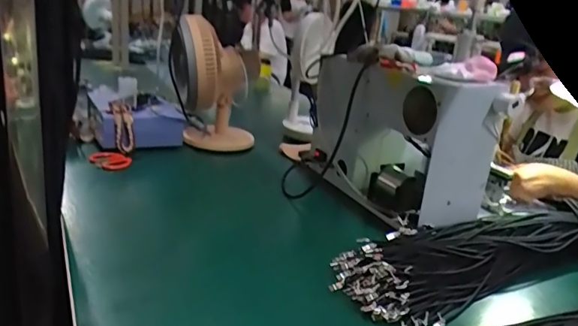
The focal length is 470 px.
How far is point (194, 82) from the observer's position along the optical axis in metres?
1.113

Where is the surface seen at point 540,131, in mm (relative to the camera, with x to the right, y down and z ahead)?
(644, -80, 1194)

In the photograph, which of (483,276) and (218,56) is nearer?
(483,276)

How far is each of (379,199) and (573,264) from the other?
34.6cm

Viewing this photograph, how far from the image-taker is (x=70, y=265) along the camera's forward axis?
65.6cm

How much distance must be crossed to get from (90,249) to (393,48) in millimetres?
662

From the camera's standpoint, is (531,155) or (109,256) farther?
(531,155)

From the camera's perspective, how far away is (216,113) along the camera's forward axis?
1.244 metres

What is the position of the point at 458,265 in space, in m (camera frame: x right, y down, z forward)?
(0.256, 0.155, 0.703)

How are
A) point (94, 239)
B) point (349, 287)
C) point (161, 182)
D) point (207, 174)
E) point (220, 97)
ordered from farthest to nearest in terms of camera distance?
point (220, 97) > point (207, 174) > point (161, 182) > point (94, 239) > point (349, 287)

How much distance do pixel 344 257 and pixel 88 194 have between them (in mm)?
474

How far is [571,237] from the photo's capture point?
0.802m

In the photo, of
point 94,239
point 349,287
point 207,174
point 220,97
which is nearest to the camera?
point 349,287

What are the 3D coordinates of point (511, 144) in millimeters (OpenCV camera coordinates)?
(595, -49, 1244)

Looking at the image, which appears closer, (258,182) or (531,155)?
(258,182)

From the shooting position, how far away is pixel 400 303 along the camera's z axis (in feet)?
2.015

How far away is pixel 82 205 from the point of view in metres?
0.794

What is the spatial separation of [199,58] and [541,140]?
0.886 m

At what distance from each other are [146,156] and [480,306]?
0.748 m

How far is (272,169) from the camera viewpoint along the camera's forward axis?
1145 mm

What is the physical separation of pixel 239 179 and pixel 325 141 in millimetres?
214

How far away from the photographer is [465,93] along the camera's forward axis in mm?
745

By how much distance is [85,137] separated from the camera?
1154mm
